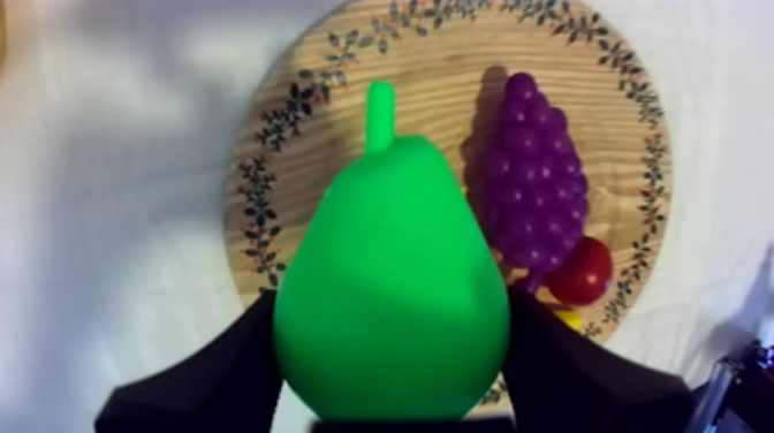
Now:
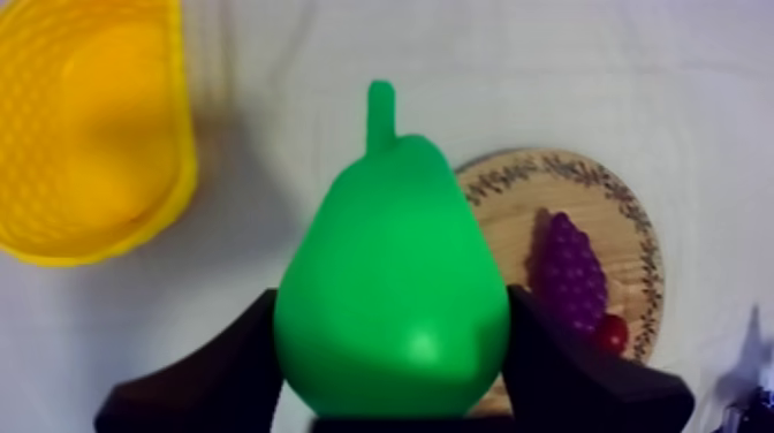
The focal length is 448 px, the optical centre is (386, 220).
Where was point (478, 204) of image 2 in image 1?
[386, 50]
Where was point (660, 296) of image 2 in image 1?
[662, 218]
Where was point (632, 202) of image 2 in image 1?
[639, 75]
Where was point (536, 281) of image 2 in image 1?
[477, 178]
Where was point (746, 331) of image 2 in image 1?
[757, 273]
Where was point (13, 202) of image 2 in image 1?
out of view
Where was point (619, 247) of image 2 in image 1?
[611, 138]
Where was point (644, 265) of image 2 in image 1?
[646, 171]
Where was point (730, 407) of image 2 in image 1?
[722, 361]
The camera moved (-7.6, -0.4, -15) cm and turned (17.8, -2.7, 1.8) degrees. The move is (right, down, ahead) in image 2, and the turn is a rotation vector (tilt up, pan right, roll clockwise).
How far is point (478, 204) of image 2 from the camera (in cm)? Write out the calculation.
Same point in image 1: (386, 50)
Lens distortion: too large to triangulate
Estimated depth ~ 40.9 cm
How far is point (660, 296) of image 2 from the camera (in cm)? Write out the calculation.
Same point in image 1: (662, 218)
Lens distortion: too large to triangulate
Estimated depth ~ 43.5 cm
